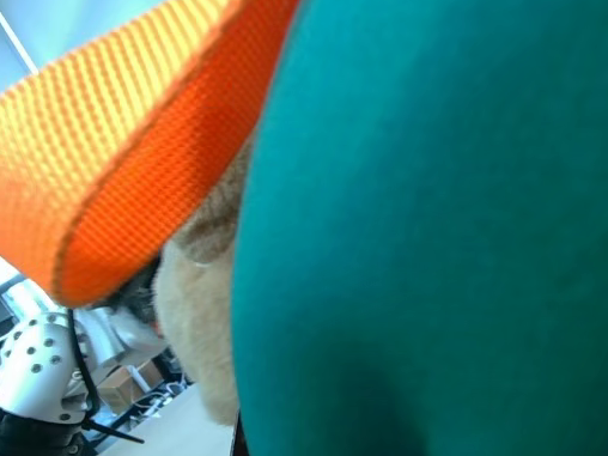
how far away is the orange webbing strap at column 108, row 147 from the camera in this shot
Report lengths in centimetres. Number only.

6.9

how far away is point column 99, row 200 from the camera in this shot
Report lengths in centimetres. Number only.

7.1

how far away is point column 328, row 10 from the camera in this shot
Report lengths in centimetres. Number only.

5.7

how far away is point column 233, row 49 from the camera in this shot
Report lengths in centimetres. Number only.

7.3

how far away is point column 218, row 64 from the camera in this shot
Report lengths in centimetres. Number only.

7.3

